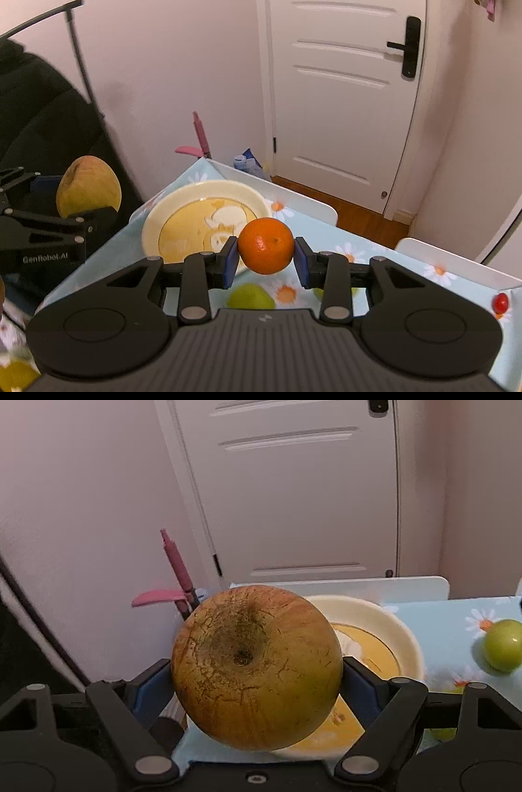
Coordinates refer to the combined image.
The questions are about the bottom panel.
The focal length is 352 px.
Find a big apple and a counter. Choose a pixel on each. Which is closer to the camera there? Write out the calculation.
Big apple: pixel (257, 668), depth ≈ 11.9 cm
Counter: pixel (450, 626), depth ≈ 36.4 cm
Depths: 11.9 < 36.4
Closer to the camera: big apple
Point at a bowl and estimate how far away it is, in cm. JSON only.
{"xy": [398, 630], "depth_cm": 33.9}
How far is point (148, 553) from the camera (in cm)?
109.3
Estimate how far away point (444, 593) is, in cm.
38.8
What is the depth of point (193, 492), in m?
1.312
